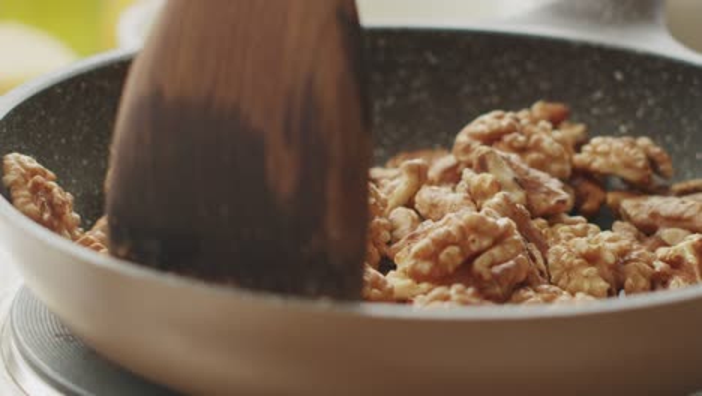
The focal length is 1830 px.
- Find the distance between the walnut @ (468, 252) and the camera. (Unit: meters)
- 0.428 m
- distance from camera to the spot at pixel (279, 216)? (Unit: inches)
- 14.5 in
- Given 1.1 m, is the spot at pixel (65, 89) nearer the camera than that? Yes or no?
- yes
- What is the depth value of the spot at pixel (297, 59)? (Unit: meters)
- 0.369 m
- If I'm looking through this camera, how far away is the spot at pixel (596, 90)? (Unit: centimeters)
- 55.7 cm
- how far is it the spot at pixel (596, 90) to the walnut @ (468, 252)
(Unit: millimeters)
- 145 mm
